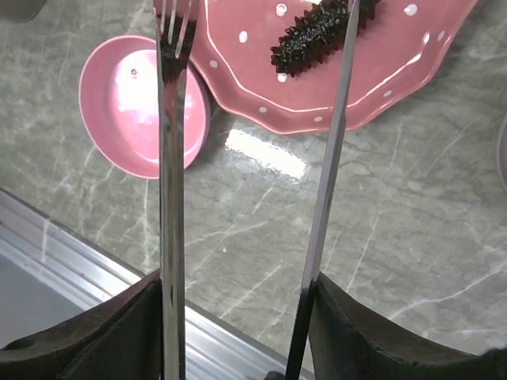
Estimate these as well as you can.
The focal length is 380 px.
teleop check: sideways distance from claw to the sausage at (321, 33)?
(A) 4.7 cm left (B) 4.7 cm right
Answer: (B)
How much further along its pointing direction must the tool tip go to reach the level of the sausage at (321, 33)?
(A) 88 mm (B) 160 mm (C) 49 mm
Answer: (B)
